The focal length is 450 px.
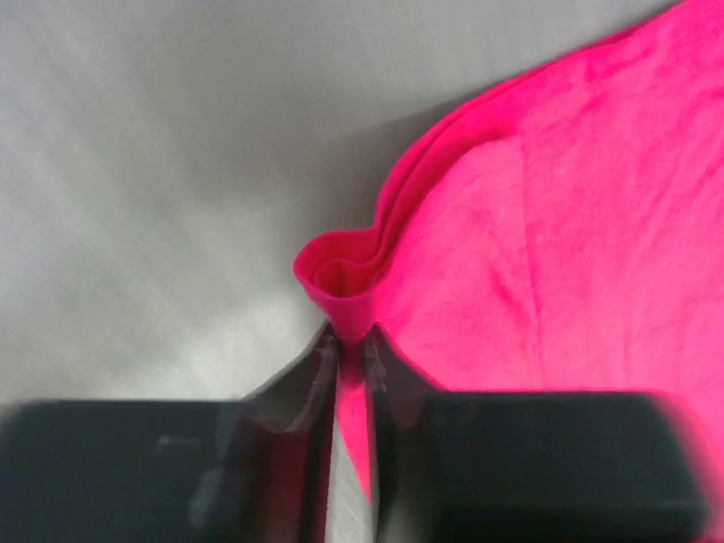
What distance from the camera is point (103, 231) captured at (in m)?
0.169

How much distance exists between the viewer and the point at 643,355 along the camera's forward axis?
11.06 inches

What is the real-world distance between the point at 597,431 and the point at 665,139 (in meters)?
0.248

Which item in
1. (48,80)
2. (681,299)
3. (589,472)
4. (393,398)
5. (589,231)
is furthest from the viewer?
(681,299)

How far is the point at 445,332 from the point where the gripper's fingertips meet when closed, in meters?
0.094

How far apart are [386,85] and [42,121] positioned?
4.89 inches

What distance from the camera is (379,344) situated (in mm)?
117

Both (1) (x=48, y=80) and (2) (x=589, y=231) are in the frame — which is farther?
(2) (x=589, y=231)

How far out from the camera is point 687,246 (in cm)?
25.7

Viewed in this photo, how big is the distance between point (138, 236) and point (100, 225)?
1.4cm

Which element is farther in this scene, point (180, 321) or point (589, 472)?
point (180, 321)

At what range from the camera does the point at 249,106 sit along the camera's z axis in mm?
166

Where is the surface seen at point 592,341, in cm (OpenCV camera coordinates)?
(13.6, 4.0, 26.2)

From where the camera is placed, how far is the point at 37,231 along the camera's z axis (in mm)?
162

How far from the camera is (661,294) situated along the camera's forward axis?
0.269 meters

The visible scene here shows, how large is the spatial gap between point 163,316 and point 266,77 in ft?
0.350

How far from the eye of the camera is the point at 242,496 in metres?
0.041

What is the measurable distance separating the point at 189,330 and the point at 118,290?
0.034 meters

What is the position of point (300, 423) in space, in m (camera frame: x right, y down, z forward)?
(-0.009, 0.022, 0.064)

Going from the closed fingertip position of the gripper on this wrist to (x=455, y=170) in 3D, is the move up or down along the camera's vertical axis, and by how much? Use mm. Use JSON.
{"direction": "up", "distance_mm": 63}

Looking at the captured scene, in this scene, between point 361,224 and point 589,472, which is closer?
point 589,472

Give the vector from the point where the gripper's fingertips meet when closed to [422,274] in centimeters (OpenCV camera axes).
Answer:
(3.2, -1.8, 6.2)

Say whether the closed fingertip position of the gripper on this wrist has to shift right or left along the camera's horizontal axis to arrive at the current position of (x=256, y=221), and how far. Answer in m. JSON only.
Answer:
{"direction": "left", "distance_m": 0.041}

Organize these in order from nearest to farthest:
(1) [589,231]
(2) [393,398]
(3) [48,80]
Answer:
(2) [393,398] → (3) [48,80] → (1) [589,231]

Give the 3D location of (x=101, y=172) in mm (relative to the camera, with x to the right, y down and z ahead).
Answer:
(-95, -37, 160)

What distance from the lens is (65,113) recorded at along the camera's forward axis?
0.150 m

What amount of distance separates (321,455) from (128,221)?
12.9cm
